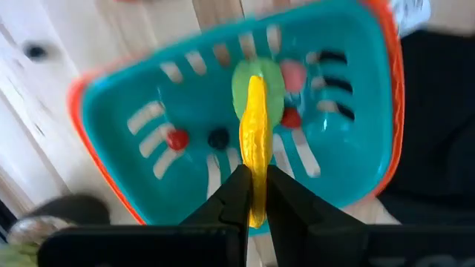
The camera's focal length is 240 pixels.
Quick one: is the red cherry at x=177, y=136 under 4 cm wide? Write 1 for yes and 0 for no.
1
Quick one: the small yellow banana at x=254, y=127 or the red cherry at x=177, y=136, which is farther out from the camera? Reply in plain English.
That's the red cherry.
